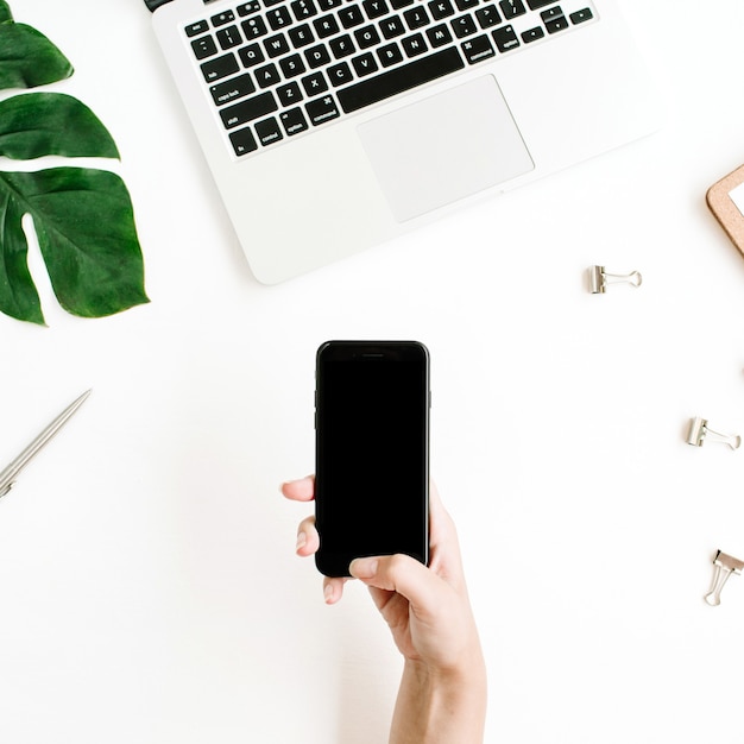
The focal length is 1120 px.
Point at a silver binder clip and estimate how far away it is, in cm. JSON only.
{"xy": [610, 278], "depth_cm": 76.9}
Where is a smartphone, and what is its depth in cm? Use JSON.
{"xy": [370, 451], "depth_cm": 70.2}
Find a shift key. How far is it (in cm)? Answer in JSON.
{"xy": [248, 109], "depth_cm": 74.6}
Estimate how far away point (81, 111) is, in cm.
76.3
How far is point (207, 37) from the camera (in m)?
0.748
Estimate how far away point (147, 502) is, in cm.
76.7
